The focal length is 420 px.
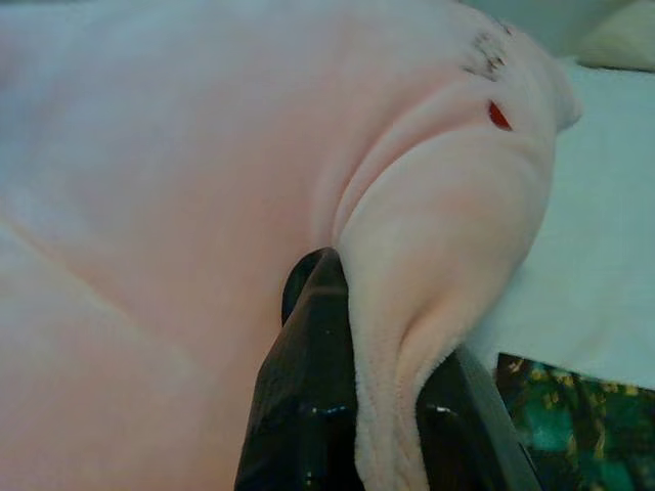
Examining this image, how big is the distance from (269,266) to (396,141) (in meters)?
0.045

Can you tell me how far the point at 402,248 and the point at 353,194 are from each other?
0.034m

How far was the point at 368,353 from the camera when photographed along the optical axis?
6.0 centimetres

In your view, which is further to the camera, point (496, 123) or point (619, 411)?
point (619, 411)

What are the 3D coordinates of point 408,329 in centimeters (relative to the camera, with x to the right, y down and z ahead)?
(1.2, 1.3, 6.3)

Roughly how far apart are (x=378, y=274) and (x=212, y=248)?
53mm

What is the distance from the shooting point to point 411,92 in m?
0.113

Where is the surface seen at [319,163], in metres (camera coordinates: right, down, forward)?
(-0.002, -0.021, 0.110)

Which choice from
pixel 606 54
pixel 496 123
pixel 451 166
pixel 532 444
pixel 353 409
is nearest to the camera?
pixel 353 409

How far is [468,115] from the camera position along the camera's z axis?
0.110m

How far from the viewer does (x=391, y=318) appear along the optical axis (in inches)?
2.49

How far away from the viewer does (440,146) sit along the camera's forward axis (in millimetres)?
98

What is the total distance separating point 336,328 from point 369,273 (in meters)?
0.011

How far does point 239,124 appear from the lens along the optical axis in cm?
11.3

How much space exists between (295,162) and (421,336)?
0.211 feet

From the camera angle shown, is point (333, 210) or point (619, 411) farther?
point (619, 411)

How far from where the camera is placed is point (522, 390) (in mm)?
294

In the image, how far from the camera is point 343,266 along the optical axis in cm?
7.2

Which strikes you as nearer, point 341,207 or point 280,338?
point 280,338

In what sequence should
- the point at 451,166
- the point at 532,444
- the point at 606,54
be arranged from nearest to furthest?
the point at 451,166
the point at 532,444
the point at 606,54

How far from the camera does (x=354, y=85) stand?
11.6cm

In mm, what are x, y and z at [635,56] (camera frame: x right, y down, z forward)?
(667, -404, 898)

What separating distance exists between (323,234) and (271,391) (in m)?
0.052
